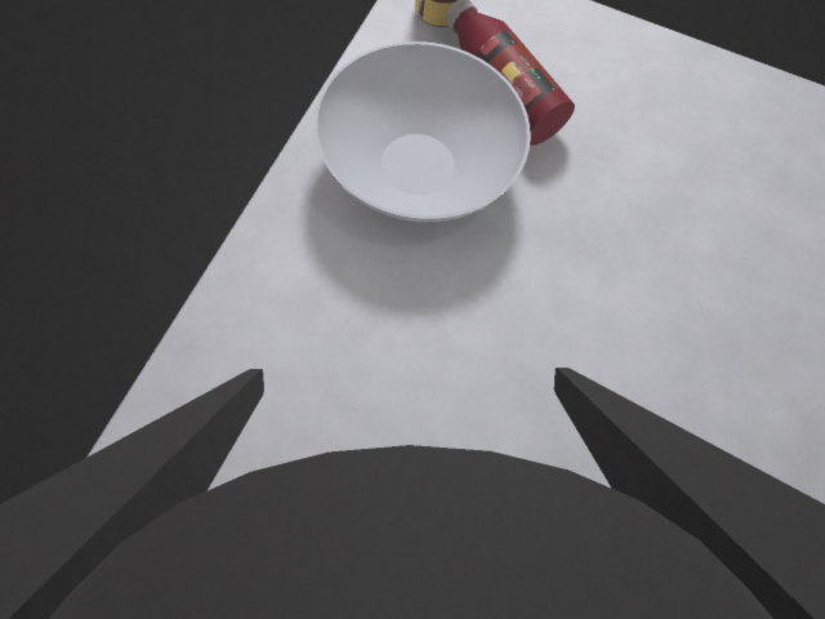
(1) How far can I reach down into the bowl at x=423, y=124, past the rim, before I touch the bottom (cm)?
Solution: 5.6 centimeters
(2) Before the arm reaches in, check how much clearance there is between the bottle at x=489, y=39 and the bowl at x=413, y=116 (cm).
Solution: 1.3 centimeters
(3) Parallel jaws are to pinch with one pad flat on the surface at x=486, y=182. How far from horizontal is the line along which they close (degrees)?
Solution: 48°
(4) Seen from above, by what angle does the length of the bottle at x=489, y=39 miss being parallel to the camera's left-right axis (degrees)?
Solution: 58°
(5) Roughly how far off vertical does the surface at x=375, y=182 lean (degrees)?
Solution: 56°
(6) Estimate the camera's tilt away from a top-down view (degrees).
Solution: 21°
